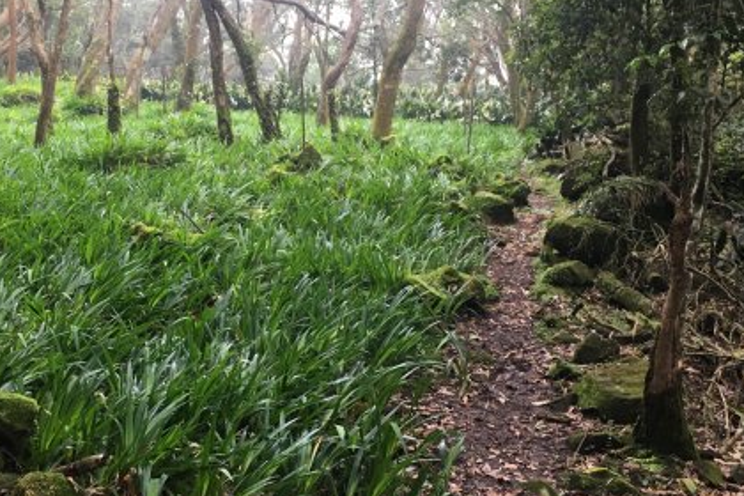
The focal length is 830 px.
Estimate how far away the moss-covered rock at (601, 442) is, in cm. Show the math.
Edges: (566, 442), (628, 442)
Physical size: about 30.3 cm
Size in pixels = 628 - 566 = 62 px
Distance = focal length * physical size / size in pixels = 830 * 30.3 / 62 = 405.6 cm
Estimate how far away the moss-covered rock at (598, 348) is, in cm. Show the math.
Edges: (573, 351), (620, 345)
Physical size: about 27.8 cm
Size in pixels = sqrt((620 - 573)^2 + (351 - 345)^2) = 47 px
Distance = focal length * physical size / size in pixels = 830 * 27.8 / 47 = 490.9 cm
